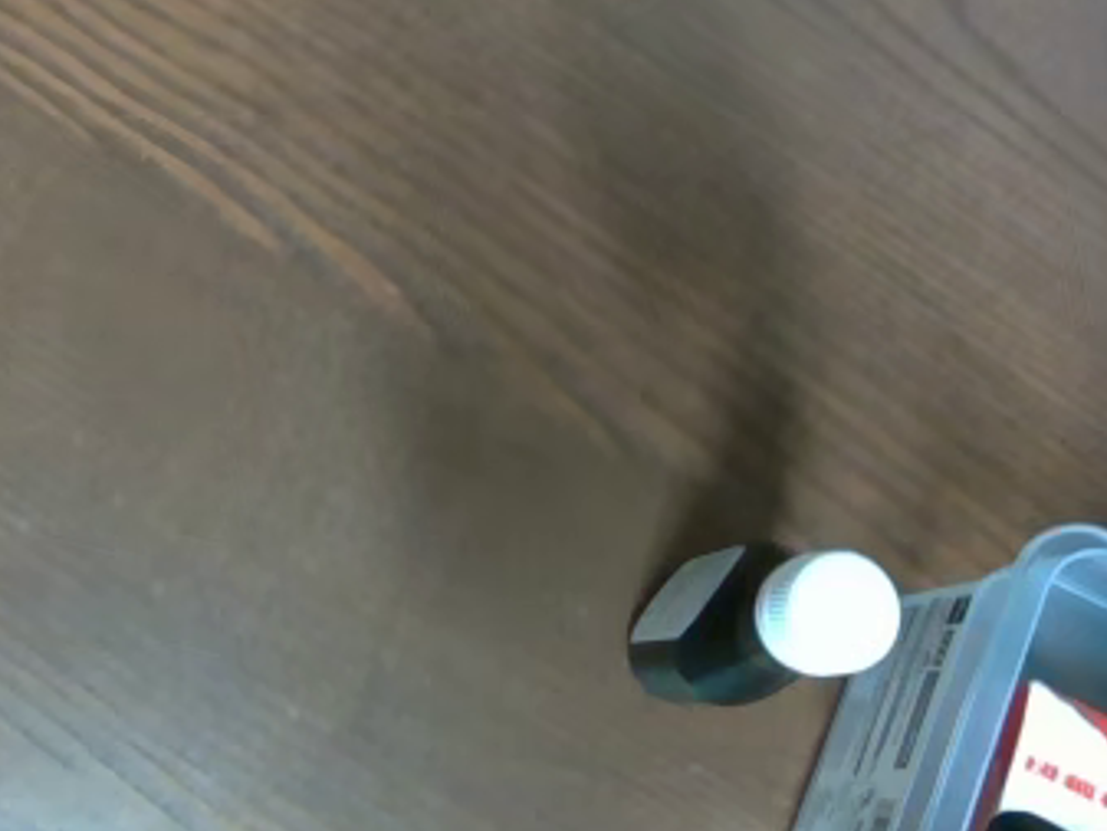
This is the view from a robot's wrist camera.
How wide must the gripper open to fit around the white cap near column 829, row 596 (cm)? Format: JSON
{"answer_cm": 3.3}

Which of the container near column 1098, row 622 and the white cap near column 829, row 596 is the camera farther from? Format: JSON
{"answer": "container"}

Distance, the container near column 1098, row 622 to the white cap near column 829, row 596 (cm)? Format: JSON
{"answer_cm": 12.0}

